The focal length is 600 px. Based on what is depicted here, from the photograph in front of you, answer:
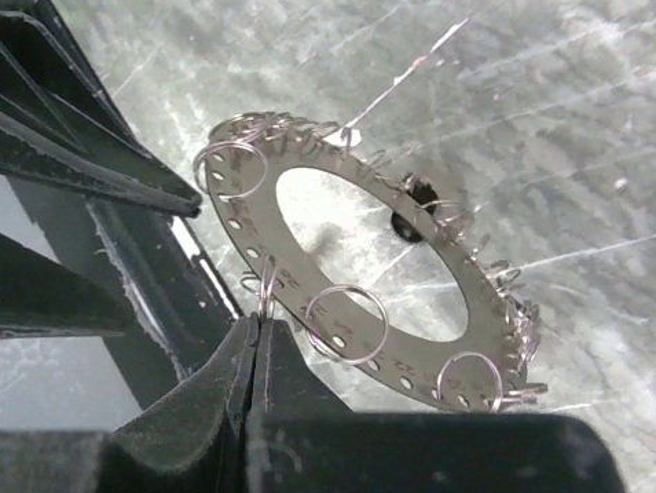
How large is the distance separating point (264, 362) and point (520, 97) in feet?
0.834

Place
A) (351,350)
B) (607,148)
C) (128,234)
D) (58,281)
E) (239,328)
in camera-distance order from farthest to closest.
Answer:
(128,234) → (607,148) → (58,281) → (351,350) → (239,328)

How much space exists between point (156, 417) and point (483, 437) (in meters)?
0.062

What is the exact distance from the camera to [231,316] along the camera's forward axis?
0.400 m

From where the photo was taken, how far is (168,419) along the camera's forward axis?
0.082 metres

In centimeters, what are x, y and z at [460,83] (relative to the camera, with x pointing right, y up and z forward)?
(7.0, 8.8, 32.8)

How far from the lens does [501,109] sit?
1.048 ft

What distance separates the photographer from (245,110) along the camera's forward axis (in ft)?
1.268

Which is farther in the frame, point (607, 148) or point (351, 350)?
point (607, 148)

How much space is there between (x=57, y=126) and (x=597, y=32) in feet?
0.838

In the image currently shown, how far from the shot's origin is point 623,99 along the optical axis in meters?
0.295

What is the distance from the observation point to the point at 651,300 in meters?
0.296

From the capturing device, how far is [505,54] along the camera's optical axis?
1.039 feet

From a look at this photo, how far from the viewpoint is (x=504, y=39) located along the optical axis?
317 mm

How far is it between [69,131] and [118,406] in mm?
336

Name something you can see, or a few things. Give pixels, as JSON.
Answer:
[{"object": "keyring", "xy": [250, 226]}]

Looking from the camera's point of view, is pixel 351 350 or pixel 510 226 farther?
pixel 510 226

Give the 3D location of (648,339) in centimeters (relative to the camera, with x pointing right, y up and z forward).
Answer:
(15.4, -4.5, 29.7)
